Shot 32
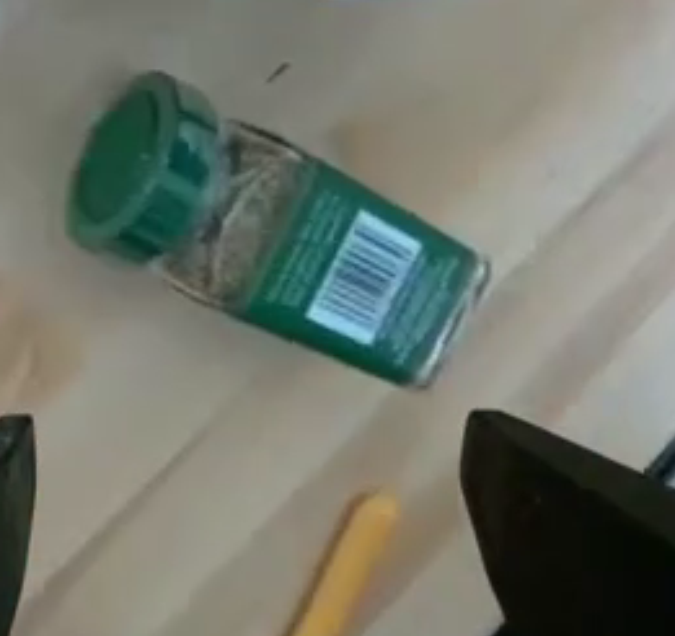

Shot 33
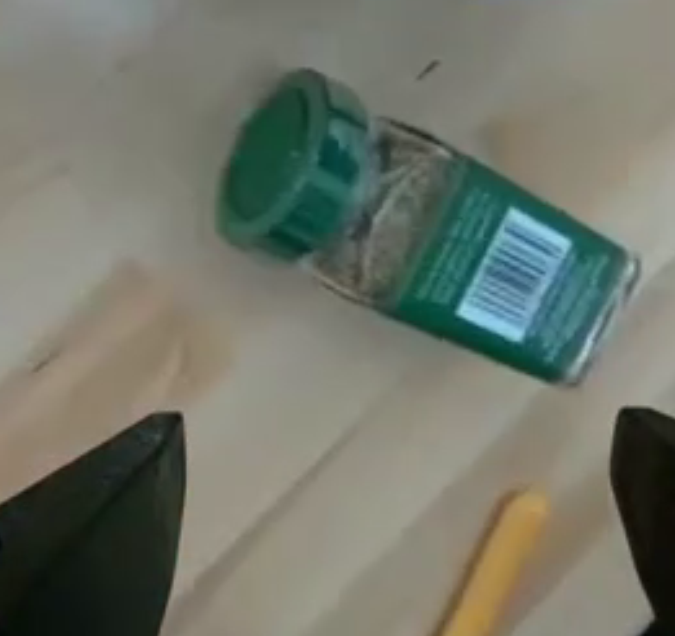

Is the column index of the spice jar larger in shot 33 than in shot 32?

Yes

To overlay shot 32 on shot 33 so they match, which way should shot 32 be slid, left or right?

Right

